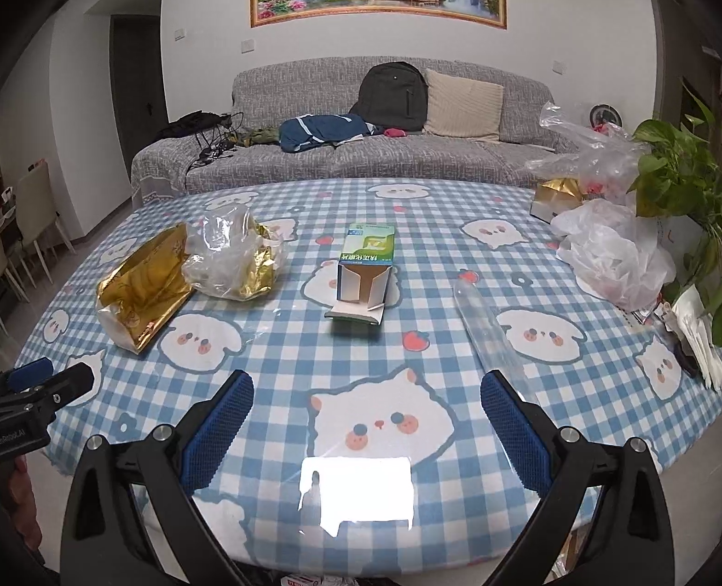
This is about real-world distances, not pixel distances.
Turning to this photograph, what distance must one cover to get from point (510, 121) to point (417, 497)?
173.3 centimetres

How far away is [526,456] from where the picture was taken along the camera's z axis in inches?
2.54

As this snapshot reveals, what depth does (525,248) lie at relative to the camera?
356 mm

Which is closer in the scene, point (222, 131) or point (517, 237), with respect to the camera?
point (517, 237)

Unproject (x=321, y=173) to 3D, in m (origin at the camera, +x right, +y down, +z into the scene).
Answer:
(-0.141, -0.420, 0.930)

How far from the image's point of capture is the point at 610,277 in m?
0.260

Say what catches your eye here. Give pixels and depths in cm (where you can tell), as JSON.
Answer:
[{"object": "gold box", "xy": [556, 198], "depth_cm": 38.7}, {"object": "crumpled clear plastic bag", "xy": [228, 258]}, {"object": "grey sofa", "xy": [362, 148], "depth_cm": 97.9}, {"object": "clear plastic tube", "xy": [488, 327]}, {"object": "potted plant", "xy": [679, 180]}, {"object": "gold foil bag", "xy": [141, 290], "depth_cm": 25.1}]

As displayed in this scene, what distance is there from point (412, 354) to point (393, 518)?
0.442ft

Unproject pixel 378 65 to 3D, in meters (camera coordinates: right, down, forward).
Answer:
(0.083, -1.198, 1.139)

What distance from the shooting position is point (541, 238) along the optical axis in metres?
0.380

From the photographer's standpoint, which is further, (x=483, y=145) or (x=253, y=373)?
(x=483, y=145)

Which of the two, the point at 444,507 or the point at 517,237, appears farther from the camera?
the point at 517,237

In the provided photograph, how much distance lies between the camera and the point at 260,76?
1.200 meters

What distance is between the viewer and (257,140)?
45.45 inches

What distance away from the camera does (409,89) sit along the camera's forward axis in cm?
116.4

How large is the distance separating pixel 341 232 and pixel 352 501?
0.326 metres

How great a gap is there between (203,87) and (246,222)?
6.146 feet

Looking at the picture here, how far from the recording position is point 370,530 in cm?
12.9
